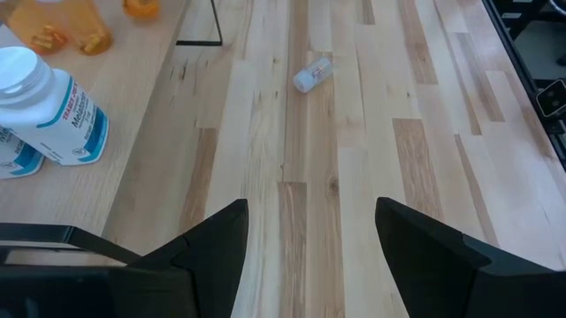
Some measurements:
From the camera's view, the small white bottle at (313, 74) is located, with respect to the hand, on the right.
With the small white bottle at (313, 74) as reference, camera depth of the orange bottle at (22, 16): closer.
Measured against the orange bottle at (22, 16), the small white bottle at (313, 74) falls to the right in the image.
